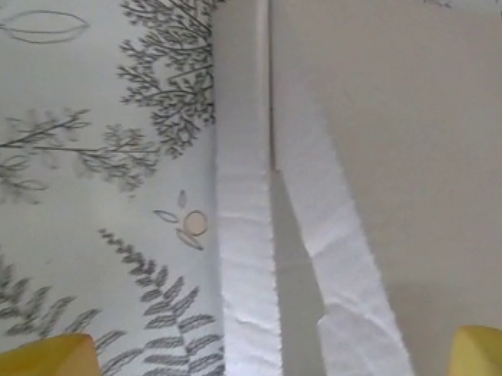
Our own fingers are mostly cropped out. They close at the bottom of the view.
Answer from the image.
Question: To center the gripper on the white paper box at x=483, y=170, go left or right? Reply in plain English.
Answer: The lateral correction needed for the white paper box at x=483, y=170 is to the right.

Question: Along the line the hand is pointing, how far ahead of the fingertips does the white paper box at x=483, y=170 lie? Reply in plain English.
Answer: The gripper's remaining advance to be level with the white paper box at x=483, y=170 is 6.9 centimetres.

